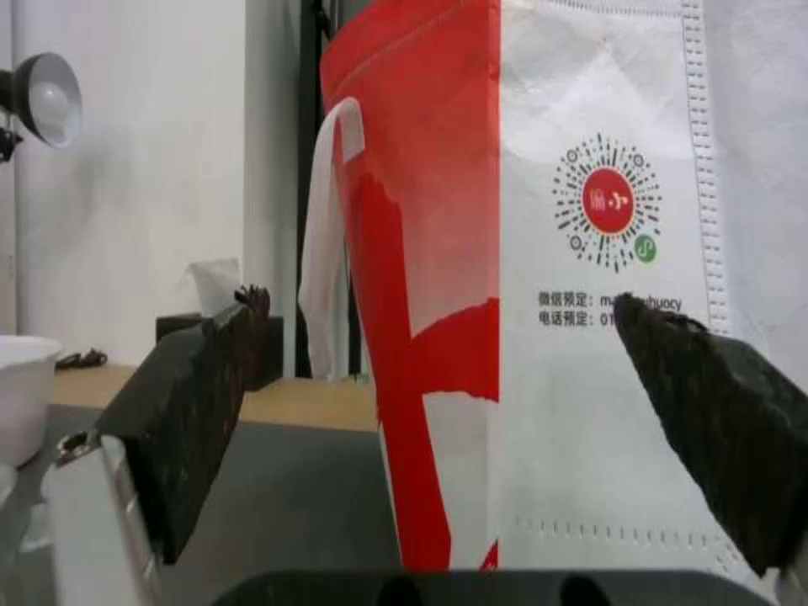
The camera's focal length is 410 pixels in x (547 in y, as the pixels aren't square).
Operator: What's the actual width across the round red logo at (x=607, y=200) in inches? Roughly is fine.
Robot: 1
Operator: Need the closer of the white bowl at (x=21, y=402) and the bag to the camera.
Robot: bag
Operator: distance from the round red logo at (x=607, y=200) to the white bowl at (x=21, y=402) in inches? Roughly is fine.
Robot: 22
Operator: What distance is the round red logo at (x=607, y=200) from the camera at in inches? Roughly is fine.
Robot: 7
